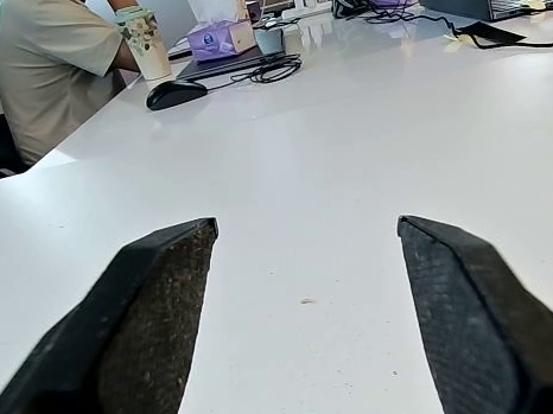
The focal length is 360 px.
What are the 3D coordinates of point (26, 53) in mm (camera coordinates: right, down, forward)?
(-585, -360, 876)

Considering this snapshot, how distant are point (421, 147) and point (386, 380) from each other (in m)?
0.237

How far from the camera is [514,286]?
0.059 metres

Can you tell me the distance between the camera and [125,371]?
2.33 inches

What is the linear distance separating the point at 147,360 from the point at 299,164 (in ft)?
1.030

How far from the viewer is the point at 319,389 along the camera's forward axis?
0.165 m

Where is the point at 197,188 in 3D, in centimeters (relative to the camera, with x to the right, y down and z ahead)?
(-8.2, -2.0, 37.8)

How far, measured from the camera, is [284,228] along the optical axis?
0.279 metres

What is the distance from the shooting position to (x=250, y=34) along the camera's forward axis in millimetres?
856

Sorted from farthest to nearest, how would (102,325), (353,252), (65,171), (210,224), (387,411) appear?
(65,171), (353,252), (387,411), (210,224), (102,325)

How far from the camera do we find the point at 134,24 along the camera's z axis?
2.645 ft

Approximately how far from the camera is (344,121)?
43.2 centimetres

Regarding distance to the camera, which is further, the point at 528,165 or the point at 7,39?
the point at 7,39

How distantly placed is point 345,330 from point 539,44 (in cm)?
52.4

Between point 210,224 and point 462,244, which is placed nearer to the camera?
point 462,244

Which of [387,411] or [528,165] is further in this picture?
[528,165]

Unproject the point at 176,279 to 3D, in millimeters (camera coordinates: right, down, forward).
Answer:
(-21, 15, 78)

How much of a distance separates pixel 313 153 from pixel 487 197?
17.7 cm

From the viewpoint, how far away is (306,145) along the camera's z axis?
1.317ft

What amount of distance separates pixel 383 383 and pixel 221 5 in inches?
33.39

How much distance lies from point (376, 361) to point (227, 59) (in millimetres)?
809

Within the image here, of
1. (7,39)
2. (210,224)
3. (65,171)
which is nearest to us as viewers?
(210,224)

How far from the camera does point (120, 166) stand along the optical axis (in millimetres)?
483
